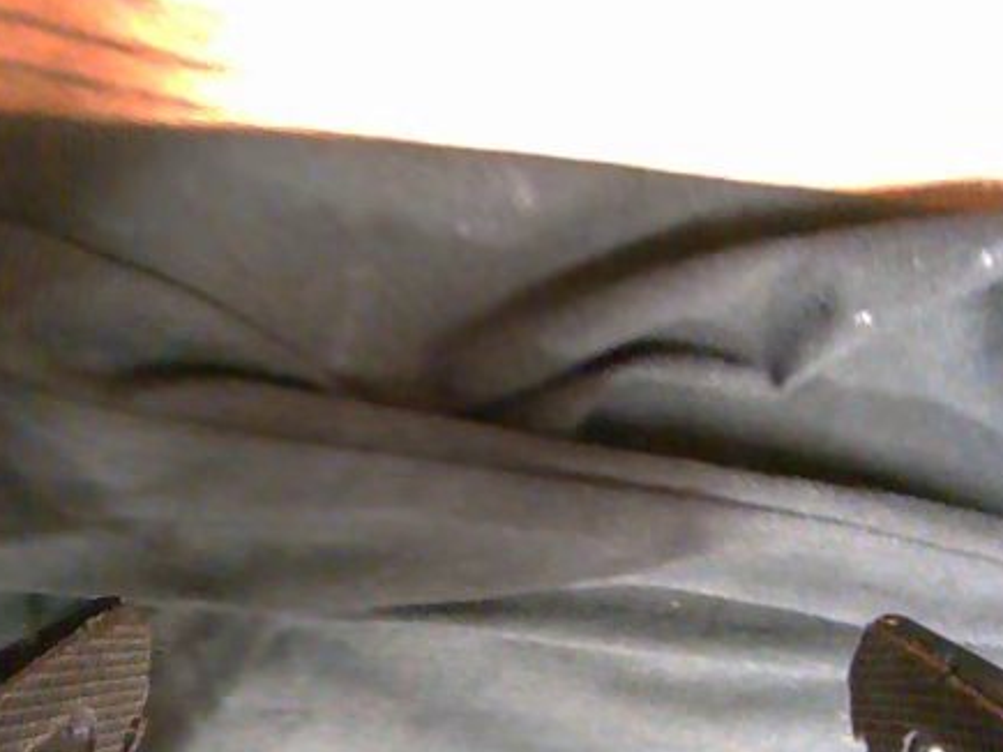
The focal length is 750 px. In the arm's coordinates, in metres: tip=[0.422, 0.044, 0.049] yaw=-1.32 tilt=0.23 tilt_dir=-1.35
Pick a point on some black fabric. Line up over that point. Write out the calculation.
Black fabric: at (510, 432)
Spot straight below the gripper: (435, 429)
Gap right in the image ≈ 0.015 m
Gap up in the image ≈ -0.004 m
Image right, in the arm's axes = (cos(yaw), sin(yaw)) = (cos(-1.32), sin(-1.32)) = (0.248, -0.969)
Image up, in the arm's axes = (-sin(yaw), cos(yaw)) = (0.969, 0.248)
Move = gap right · image right + gap up · image up = 0.015 · (0.248, -0.969) + (-0.004) · (0.969, 0.248) = (0.000, -0.016) m
Target = tip + move = (0.422, 0.044) + (0.000, -0.016) = (0.422, 0.028) m
Distance to move = √(0.000² + (-0.016)²) = 0.016 m
Lined up to begin with (within 0.02 m)? 0.016 < 0.02, so yes
